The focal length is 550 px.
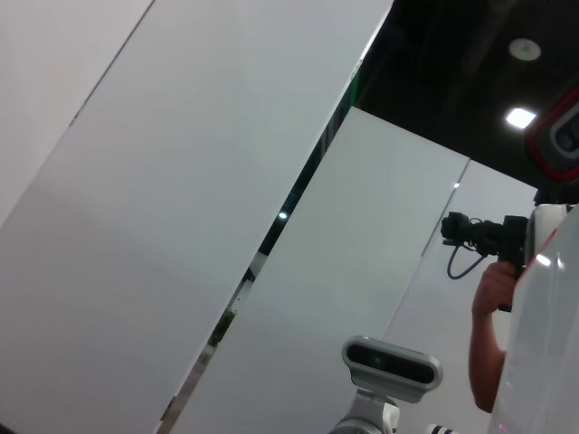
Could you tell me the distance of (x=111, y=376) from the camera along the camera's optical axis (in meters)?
0.901

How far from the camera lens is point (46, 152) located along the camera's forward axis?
0.947 m

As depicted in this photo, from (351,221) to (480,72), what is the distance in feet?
9.395

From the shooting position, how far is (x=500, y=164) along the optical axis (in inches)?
157.03

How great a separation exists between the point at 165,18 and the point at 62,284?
50.8 cm

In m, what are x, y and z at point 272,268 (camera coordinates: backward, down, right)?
(-1.571, 0.139, -0.031)

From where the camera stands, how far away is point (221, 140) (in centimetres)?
98.4

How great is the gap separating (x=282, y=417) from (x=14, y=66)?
1067mm

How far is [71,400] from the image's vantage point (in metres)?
0.891

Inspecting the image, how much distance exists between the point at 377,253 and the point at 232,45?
77.7cm

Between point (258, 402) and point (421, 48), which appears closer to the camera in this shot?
point (258, 402)

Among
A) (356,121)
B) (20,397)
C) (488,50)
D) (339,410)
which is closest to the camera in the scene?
(20,397)

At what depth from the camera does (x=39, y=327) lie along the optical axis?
908mm

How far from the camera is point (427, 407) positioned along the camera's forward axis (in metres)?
1.454

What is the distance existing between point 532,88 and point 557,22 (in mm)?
610

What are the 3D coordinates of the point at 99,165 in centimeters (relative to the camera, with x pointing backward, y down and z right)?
(-96.1, -9.3, -32.0)

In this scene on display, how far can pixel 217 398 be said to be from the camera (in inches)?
58.51

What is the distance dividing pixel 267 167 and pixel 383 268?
0.688 meters

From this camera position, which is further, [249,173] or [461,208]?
[461,208]

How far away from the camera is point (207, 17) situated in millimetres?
1022

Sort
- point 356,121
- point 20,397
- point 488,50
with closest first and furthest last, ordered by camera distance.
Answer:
1. point 20,397
2. point 356,121
3. point 488,50

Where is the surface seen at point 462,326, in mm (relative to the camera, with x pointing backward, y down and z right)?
(-1499, 290, 484)

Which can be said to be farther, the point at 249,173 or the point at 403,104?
the point at 403,104
